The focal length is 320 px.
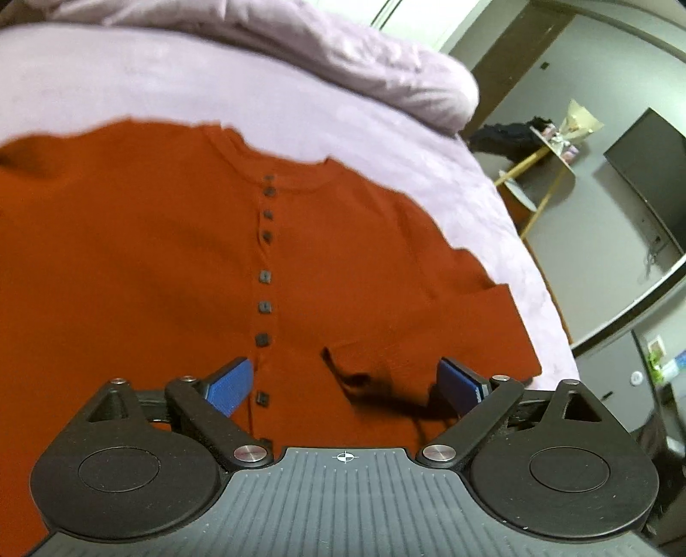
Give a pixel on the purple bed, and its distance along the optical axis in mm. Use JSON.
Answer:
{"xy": [171, 81], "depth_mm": 370}

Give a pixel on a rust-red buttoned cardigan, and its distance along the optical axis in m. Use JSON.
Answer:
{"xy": [150, 274], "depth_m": 0.194}

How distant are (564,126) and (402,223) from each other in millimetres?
1961

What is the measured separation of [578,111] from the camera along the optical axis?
1.42m

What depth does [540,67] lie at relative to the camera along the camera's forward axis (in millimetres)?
2035

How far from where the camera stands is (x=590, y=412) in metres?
0.07

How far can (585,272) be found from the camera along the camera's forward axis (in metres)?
1.51

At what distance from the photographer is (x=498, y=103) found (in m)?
2.50

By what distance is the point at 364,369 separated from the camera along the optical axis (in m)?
0.23

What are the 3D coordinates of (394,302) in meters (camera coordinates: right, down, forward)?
(0.048, 0.018, 0.303)

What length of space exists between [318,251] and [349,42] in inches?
25.49

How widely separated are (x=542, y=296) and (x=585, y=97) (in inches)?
90.68

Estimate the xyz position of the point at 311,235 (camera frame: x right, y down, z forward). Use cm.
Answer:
(-3.1, -4.5, 30.3)

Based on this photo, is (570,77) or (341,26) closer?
(341,26)

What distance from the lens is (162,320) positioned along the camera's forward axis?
0.18 m

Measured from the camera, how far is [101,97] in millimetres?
280

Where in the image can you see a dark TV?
(651, 171)

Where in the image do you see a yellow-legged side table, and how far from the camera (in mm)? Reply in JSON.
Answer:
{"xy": [527, 163], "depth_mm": 1709}

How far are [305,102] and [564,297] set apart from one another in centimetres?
183.8

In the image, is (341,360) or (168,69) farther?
(168,69)

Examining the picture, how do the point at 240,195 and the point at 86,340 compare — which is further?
the point at 240,195
